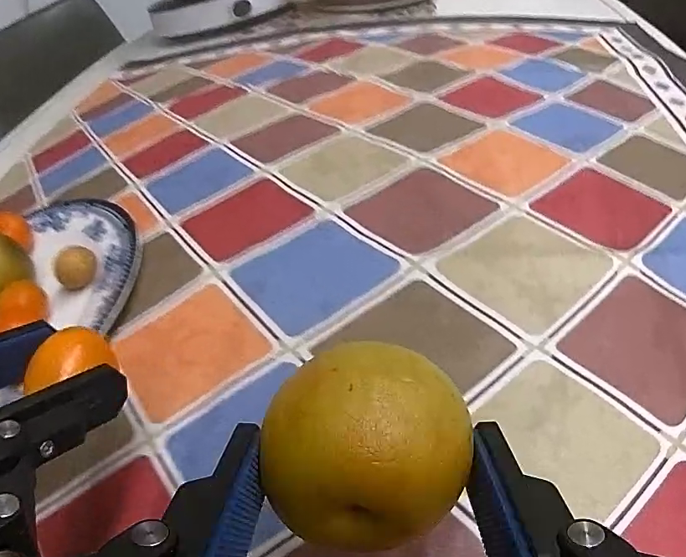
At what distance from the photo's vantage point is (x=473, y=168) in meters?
0.318

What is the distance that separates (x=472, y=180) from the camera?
0.308 m

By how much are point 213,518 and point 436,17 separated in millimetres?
671

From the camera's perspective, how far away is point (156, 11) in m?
0.714

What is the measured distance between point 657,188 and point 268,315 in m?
0.247

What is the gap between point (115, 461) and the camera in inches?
7.82

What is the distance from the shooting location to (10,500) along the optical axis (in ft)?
0.282

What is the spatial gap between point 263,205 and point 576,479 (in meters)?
0.239

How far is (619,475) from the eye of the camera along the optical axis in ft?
0.524

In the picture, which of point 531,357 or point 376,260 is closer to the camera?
point 531,357

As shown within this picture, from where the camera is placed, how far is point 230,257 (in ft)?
0.947

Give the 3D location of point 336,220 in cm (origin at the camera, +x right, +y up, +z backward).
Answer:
(-0.4, 3.3, -29.8)

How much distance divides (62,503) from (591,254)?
0.922 feet

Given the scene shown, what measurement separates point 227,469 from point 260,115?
385 millimetres

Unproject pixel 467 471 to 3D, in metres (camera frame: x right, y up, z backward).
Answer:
(0.027, -0.042, -0.106)

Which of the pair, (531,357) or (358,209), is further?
(358,209)

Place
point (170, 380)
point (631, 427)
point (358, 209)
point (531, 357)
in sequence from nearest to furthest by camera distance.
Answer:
point (631, 427)
point (531, 357)
point (170, 380)
point (358, 209)

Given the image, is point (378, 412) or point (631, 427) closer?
point (378, 412)

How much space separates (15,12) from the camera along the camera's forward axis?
104.0cm

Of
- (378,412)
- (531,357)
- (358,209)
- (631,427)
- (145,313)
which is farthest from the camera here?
(358,209)

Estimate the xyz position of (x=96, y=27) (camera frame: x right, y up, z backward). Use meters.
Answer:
(-0.519, 0.528, -0.904)

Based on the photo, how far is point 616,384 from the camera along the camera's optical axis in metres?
0.188

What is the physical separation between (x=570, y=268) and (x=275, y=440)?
0.191 metres
